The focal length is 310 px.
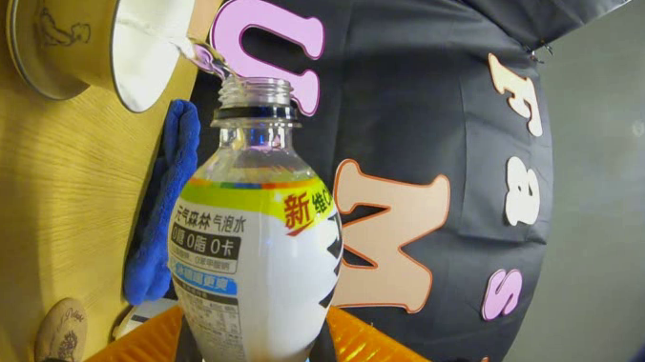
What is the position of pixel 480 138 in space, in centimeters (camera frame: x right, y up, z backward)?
(50.9, 14.1, -87.2)

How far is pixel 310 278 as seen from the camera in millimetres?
85

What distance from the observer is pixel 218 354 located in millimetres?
88

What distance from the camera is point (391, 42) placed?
31.62 inches

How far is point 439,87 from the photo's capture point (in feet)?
2.739

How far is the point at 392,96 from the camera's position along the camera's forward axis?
0.757 meters

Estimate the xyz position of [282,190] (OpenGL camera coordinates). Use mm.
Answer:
(-11, -3, -84)

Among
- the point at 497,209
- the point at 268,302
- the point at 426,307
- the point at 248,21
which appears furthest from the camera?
the point at 497,209

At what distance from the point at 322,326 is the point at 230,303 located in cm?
4.9

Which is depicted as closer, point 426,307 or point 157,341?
point 157,341

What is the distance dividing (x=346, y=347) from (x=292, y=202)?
6.7 centimetres

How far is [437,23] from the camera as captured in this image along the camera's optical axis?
888 mm

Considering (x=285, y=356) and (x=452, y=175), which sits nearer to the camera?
(x=285, y=356)

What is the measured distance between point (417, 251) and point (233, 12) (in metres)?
0.786

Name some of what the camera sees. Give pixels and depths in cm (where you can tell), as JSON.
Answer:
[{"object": "teacup", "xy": [106, 10], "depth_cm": 4.9}, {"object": "water bottle", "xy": [255, 262]}, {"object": "small round coaster", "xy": [61, 330]}]

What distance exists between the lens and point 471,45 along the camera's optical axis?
0.964m

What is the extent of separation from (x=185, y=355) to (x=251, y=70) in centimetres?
62.7

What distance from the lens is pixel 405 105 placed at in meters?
0.768
